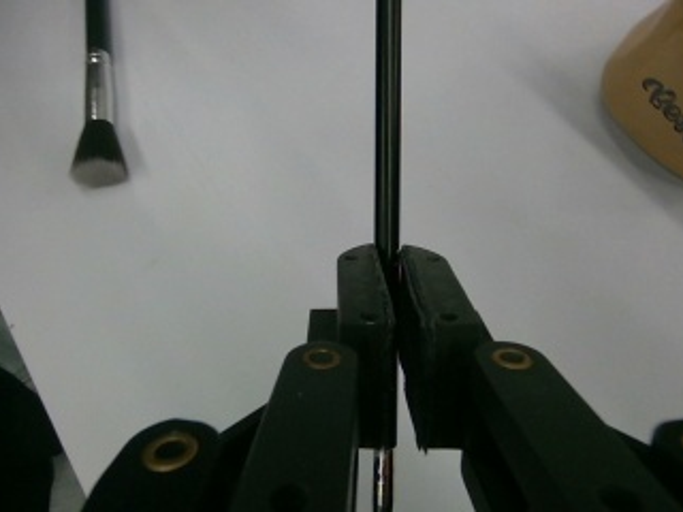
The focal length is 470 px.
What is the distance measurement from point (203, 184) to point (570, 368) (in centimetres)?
18.2

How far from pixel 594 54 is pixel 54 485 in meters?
0.388

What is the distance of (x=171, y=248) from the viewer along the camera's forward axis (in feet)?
0.714

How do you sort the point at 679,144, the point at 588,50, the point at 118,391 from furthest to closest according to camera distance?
the point at 588,50
the point at 118,391
the point at 679,144

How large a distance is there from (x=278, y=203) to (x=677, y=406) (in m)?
0.183

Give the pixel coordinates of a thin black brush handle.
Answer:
(387,129)

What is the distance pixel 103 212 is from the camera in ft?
0.747

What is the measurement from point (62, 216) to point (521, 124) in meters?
0.226

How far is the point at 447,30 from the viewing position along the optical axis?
0.773 feet

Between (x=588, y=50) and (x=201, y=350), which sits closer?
(x=201, y=350)

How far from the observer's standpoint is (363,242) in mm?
207

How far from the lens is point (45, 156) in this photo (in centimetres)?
24.1

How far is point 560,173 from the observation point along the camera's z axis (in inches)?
8.11

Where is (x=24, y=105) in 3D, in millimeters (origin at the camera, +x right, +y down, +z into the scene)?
(-172, -82, 253)

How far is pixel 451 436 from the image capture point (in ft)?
0.249

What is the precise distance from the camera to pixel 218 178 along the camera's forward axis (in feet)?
0.741

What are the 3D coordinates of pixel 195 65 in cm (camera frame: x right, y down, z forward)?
(-7.8, -10.2, 24.8)

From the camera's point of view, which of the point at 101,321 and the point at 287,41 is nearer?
the point at 101,321
